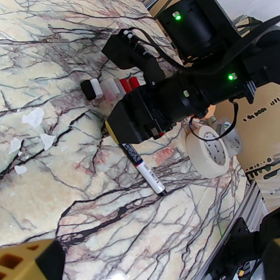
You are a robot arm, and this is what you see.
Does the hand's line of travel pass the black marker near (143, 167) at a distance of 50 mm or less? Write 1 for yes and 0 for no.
0
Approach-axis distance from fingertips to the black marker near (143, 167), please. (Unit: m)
0.235
